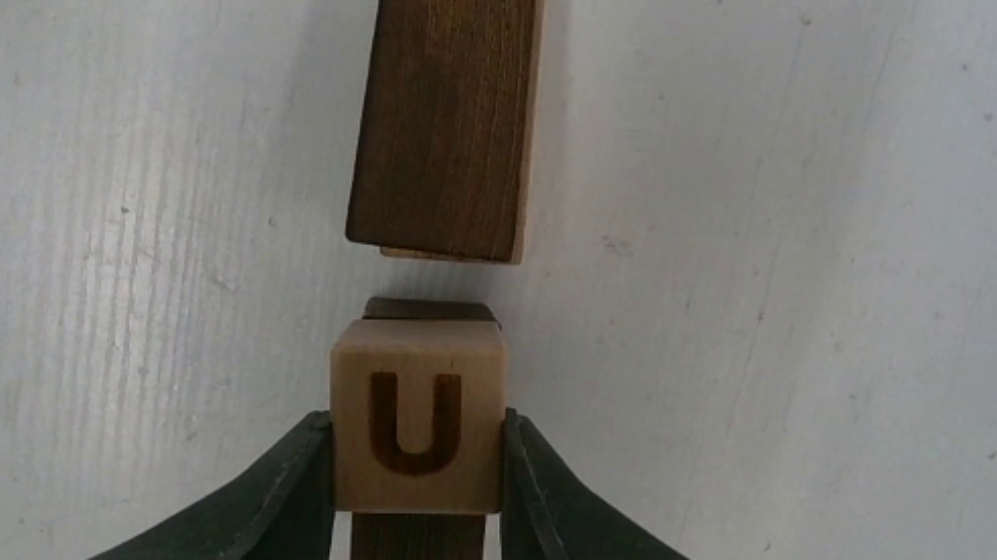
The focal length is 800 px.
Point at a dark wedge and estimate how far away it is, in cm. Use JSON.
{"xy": [445, 96], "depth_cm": 14.5}
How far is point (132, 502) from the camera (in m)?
0.201
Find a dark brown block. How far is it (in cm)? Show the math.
Location: (413, 548)
Endpoints: (350, 547), (482, 547)
Apparent size = 482 − 350 = 132 px
Real size ≈ 2.9 cm
Distance = focal length × real size ÷ apparent size = 800 × 2.9 ÷ 132 = 17.6 cm
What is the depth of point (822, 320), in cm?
20.3
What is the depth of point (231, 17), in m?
0.180
